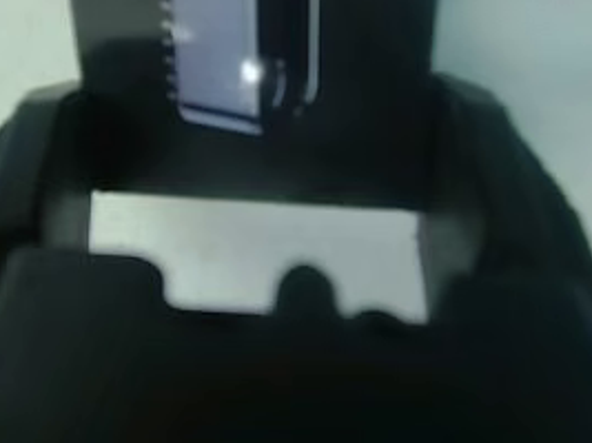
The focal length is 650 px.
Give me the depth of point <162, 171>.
11.2 cm.
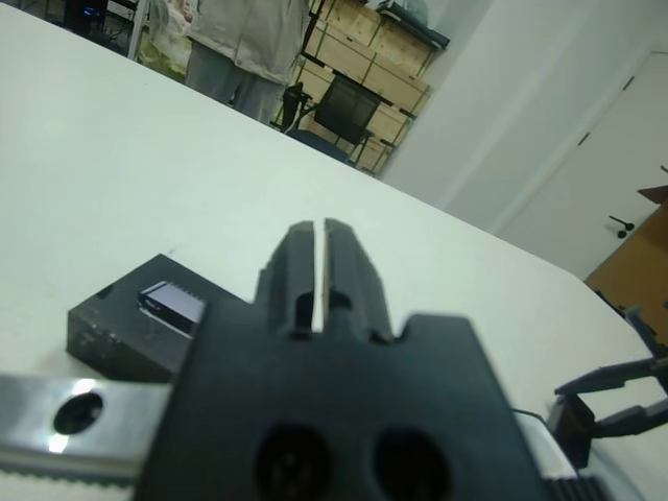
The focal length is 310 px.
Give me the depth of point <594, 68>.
173.2 cm.
